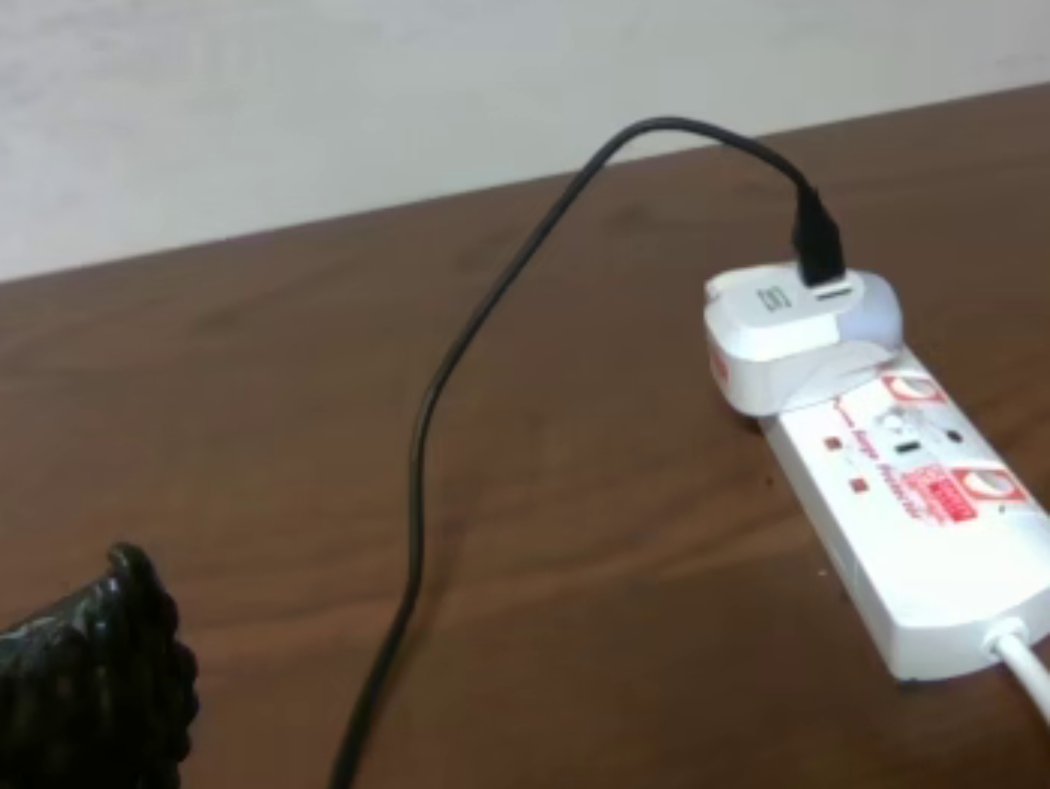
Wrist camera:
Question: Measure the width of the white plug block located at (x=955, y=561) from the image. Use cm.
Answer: Around 6.3 cm.

